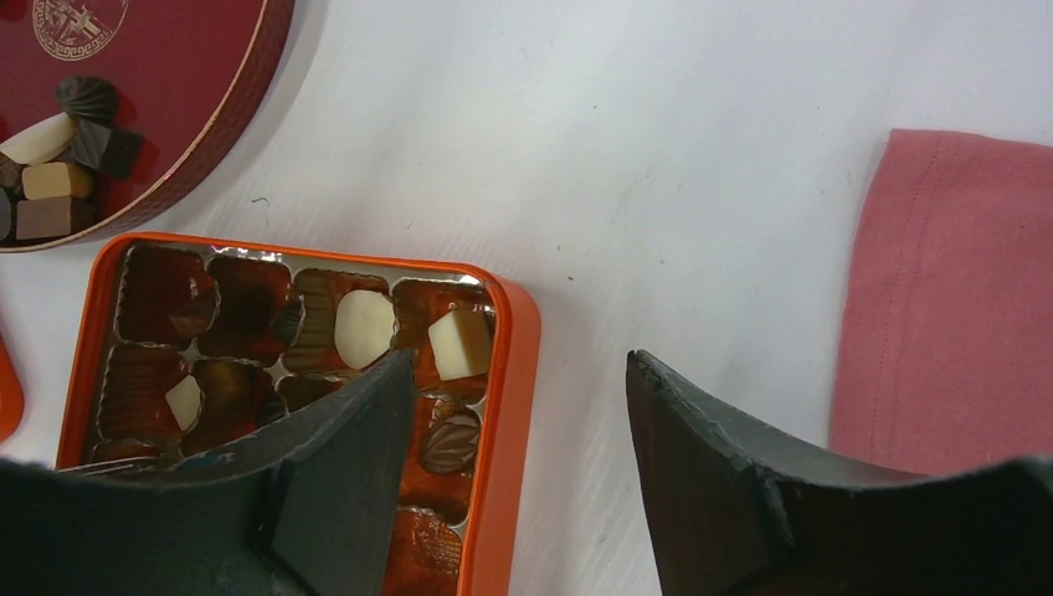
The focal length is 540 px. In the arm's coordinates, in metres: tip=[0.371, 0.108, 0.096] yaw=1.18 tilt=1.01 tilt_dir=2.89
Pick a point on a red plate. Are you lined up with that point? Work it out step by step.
Red plate: pixel (188, 52)
Where the gripper would land if it went straight down: (562, 359)
Offset right in the picture ≈ -0.202 m
Offset up in the picture ≈ 0.165 m
Picture right, in the arm's axes = (cos(yaw), sin(yaw)) = (cos(1.18), sin(1.18)) = (0.381, 0.925)
Picture up, in the arm's axes = (-sin(yaw), cos(yaw)) = (-0.925, 0.381)
Move = offset right × picture right + offset up × picture up = -0.202 × (0.381, 0.925) + 0.165 × (-0.925, 0.381) = (-0.230, -0.124) m
Target = tip + move = (0.371, 0.108) + (-0.230, -0.124) = (0.141, -0.016) m
Distance to move = √((-0.230)² + (-0.124)²) = 0.261 m
Lined up (within 0.02 m)? 0.261 ≥ 0.02, so no
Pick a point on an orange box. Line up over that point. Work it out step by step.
Orange box: pixel (488, 530)
Where the gripper would land if it went straight down: (562, 359)
Offset right in the picture ≈ -0.021 m
Offset up in the picture ≈ -0.061 m
Picture right, in the arm's axes = (cos(yaw), sin(yaw)) = (cos(1.18), sin(1.18)) = (0.381, 0.925)
Picture up, in the arm's axes = (-sin(yaw), cos(yaw)) = (-0.925, 0.381)
Move = offset right × picture right + offset up × picture up = -0.021 × (0.381, 0.925) + (-0.061) × (-0.925, 0.381) = (0.048, -0.043) m
Target = tip + move = (0.371, 0.108) + (0.048, -0.043) = (0.419, 0.065) m
Distance to move = √(0.048² + (-0.043)²) = 0.064 m
Lined up before moving (within 0.02 m)? 0.064 ≥ 0.02, so no
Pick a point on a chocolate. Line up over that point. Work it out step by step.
Chocolate: pixel (86, 93)
Where the gripper would land if it went straight down: (562, 359)
Offset right in the picture ≈ -0.253 m
Offset up in the picture ≈ 0.141 m
Picture right, in the arm's axes = (cos(yaw), sin(yaw)) = (cos(1.18), sin(1.18)) = (0.381, 0.925)
Picture up, in the arm's axes = (-sin(yaw), cos(yaw)) = (-0.925, 0.381)
Move = offset right × picture right + offset up × picture up = -0.253 × (0.381, 0.925) + 0.141 × (-0.925, 0.381) = (-0.227, -0.180) m
Target = tip + move = (0.371, 0.108) + (-0.227, -0.180) = (0.144, -0.072) m
Distance to move = √((-0.227)² + (-0.180)²) = 0.290 m
Lined up before moving (within 0.02 m)? 0.290 ≥ 0.02, so no
